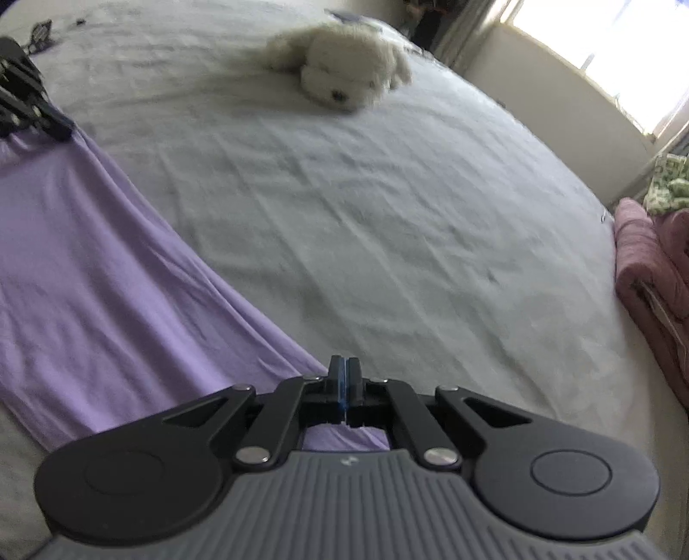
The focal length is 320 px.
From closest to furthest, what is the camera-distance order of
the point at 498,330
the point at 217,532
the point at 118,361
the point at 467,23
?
1. the point at 217,532
2. the point at 118,361
3. the point at 498,330
4. the point at 467,23

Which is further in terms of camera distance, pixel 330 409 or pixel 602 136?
pixel 602 136

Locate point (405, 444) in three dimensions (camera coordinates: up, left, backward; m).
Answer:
(-0.037, -0.014, -0.067)

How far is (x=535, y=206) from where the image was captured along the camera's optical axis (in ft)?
1.569

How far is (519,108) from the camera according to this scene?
1725 mm

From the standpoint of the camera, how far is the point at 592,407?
0.794 feet

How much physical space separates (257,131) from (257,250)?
0.157 metres

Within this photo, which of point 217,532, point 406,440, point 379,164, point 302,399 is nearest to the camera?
point 217,532

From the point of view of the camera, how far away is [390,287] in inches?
9.17

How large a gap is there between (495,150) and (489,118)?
0.289 meters

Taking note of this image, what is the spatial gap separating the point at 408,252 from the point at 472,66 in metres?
2.389

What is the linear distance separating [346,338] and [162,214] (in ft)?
0.499

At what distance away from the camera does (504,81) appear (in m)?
1.713

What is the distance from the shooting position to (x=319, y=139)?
1.045ft

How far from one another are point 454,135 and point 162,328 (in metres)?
0.548

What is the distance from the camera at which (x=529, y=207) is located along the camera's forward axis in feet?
1.494

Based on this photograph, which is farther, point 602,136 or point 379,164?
point 602,136

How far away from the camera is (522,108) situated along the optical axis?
5.622 ft

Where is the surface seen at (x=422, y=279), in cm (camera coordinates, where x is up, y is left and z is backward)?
(0.5, -6.0, -25.1)

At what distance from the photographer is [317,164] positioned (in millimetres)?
288

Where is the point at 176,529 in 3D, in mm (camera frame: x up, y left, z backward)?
(-38, 26, -33)

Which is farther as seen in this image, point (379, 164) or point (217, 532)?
point (379, 164)

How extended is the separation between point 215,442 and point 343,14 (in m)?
1.729
